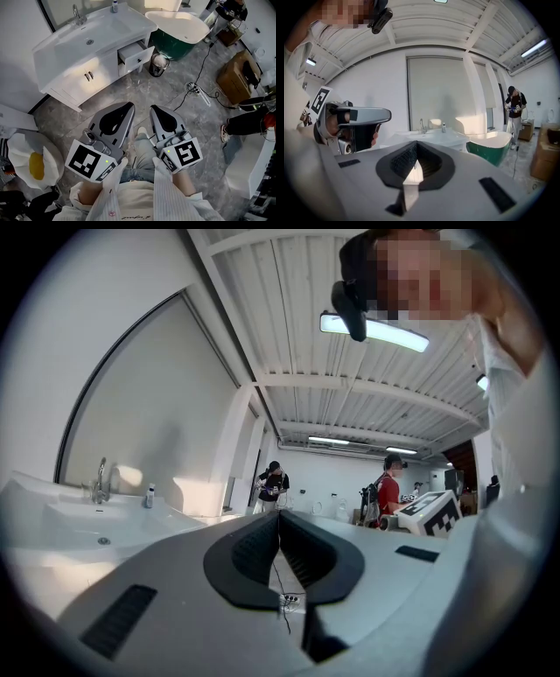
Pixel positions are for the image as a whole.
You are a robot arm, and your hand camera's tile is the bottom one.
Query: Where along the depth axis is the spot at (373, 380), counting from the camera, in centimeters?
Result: 161.2
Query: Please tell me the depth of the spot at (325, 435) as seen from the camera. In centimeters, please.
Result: 353.6
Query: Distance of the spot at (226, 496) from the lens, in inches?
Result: 88.2
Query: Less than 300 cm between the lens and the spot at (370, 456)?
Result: no
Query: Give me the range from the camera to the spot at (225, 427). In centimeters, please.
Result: 173.8
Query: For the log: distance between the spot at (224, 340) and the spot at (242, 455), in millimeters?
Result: 1795
